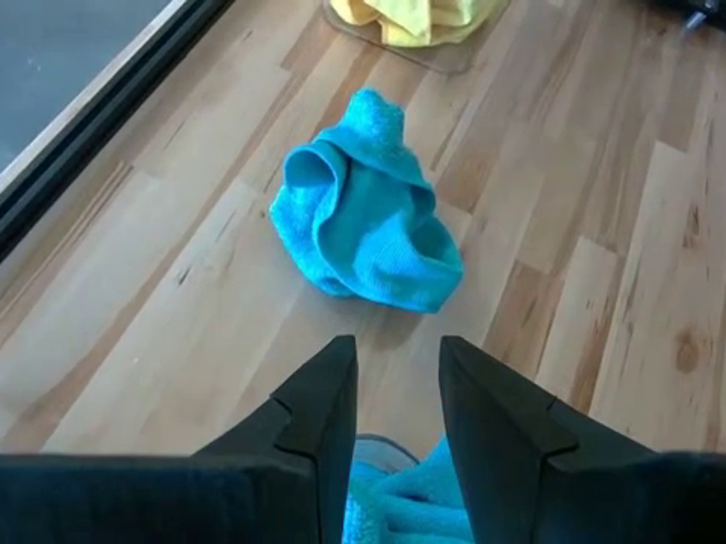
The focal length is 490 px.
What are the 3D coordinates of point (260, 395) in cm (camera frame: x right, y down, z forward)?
(-6.7, 8.1, 31.8)

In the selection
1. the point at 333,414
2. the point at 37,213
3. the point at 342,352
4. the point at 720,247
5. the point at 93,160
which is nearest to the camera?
the point at 333,414

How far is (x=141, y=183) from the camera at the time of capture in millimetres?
361

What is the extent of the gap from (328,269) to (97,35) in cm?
156.5

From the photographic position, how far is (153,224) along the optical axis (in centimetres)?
35.0

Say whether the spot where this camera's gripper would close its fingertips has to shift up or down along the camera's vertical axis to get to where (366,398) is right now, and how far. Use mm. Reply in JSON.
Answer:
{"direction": "down", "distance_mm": 65}

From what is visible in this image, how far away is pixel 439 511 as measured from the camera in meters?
0.218

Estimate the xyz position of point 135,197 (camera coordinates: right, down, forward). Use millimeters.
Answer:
(-167, -55, 356)

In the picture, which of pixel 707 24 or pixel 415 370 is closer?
pixel 415 370

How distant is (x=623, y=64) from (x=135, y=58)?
0.468 meters

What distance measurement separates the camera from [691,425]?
1.188 ft

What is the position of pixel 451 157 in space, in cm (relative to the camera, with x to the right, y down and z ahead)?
(7.5, -9.7, 42.0)

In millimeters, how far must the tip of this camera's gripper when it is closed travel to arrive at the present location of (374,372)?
233

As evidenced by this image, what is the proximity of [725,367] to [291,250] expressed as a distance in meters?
0.352

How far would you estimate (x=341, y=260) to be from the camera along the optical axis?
0.311m

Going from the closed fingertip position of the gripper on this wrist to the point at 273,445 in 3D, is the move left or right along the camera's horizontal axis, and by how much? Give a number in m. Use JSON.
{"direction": "left", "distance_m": 0.020}

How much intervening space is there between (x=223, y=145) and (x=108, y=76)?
0.103 meters

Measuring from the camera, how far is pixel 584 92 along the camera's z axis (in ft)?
1.571

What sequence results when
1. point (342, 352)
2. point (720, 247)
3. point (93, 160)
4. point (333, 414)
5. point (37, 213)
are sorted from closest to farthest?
1. point (333, 414)
2. point (342, 352)
3. point (37, 213)
4. point (93, 160)
5. point (720, 247)

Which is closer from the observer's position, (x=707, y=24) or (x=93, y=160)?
(x=93, y=160)

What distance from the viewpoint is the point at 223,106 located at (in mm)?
400

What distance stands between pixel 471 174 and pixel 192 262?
9.30 inches

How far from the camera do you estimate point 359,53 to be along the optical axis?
0.448m

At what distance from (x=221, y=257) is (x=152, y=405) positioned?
10.9 cm

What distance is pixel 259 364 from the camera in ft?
1.067

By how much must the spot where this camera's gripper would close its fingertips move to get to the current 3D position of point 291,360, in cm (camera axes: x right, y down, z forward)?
(-5.8, 4.0, 22.1)
